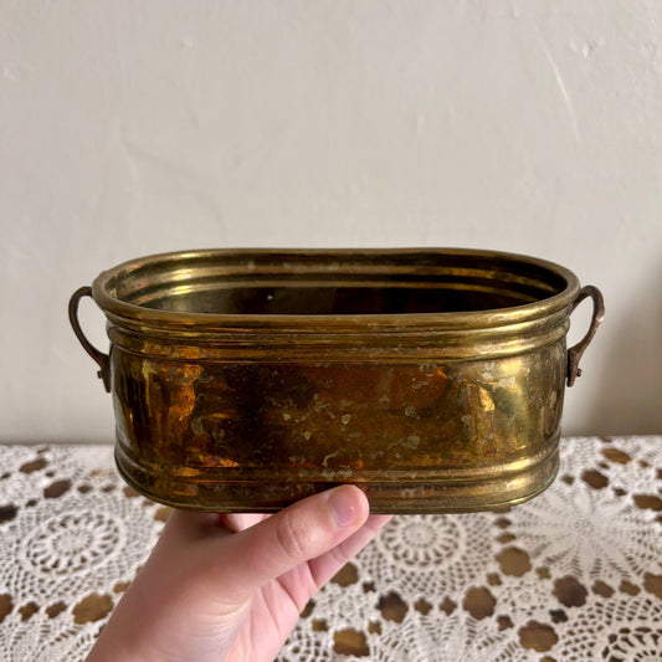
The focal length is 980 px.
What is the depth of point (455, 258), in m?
0.502
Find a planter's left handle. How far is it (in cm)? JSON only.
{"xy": [85, 340], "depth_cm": 44.5}
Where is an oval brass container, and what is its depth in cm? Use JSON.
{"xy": [338, 375], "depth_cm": 39.0}
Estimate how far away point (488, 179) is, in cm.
59.9
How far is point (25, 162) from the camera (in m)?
0.589
